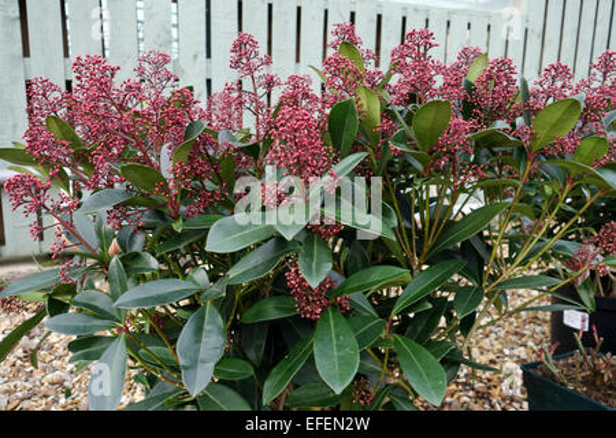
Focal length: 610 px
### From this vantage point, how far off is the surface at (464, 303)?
About 676 mm from the camera.

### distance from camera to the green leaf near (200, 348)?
Roughly 590 mm.

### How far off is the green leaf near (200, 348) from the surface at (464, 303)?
About 291 mm, straight-line.

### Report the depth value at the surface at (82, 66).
That's 611 mm.

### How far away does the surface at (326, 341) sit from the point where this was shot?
It's roughly 601 mm from the lens.

